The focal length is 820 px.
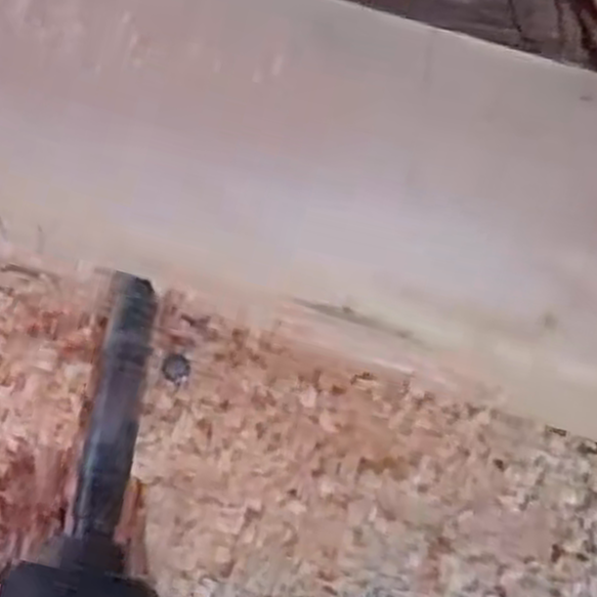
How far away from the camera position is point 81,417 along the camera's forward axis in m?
0.26

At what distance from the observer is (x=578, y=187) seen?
0.892 feet

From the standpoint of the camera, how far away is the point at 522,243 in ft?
0.87

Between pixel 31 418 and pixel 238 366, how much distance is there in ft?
0.23

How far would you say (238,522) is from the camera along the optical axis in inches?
10.87

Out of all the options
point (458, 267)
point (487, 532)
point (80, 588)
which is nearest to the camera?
point (80, 588)

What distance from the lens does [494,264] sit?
0.856 feet

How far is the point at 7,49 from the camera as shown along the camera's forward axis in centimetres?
24.4

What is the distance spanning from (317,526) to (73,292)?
0.12 meters

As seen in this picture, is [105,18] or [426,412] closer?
[105,18]

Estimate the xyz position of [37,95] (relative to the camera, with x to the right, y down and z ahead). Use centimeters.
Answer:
(-8.1, -6.3, 24.4)

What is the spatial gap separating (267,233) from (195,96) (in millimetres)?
50

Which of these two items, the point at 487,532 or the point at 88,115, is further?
the point at 487,532

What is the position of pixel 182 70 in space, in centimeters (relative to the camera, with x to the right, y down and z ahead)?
(-3.7, -7.3, 25.5)

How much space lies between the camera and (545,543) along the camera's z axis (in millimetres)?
293

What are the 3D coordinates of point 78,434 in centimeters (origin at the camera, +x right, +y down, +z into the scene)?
(-7.1, 4.4, 25.9)

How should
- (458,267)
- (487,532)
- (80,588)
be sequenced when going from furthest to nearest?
(487,532)
(458,267)
(80,588)

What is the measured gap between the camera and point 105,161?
248mm

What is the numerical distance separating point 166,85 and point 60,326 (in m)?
0.09

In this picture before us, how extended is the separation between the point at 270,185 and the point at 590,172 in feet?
0.33

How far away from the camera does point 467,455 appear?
0.977ft

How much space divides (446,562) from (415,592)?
14 millimetres
